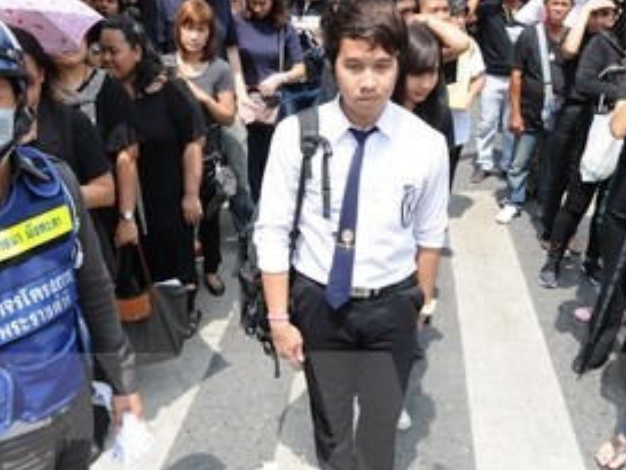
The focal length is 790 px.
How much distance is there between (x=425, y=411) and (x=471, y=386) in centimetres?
39

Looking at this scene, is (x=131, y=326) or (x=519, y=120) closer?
(x=131, y=326)

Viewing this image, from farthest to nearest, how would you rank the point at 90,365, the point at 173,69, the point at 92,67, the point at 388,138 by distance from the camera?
1. the point at 173,69
2. the point at 92,67
3. the point at 388,138
4. the point at 90,365

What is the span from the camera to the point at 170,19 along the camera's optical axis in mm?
6913

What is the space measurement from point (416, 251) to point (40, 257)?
59.4 inches

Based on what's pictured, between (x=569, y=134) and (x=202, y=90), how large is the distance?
264 centimetres

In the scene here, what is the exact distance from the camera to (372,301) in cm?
293

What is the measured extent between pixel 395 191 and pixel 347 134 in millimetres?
263

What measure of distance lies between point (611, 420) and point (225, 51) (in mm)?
3551

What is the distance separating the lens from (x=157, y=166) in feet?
14.9

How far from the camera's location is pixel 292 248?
2.94 meters

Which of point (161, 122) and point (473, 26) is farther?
point (473, 26)

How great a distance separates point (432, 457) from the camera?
3.79m

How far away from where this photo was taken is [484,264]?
6.05m

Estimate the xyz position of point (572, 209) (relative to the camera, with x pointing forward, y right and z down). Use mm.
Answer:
(5627, 1763, -164)

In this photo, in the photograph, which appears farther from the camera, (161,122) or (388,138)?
(161,122)

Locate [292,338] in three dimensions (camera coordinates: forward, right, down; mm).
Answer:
(2877, -81, 381)

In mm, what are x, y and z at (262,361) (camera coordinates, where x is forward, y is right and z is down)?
(4646, -307, 755)

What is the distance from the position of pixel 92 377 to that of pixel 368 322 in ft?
3.45

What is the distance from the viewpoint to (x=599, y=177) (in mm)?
4802

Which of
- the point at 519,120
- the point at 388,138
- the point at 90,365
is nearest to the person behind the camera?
the point at 90,365

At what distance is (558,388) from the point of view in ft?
14.5

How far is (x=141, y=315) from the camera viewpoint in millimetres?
4289
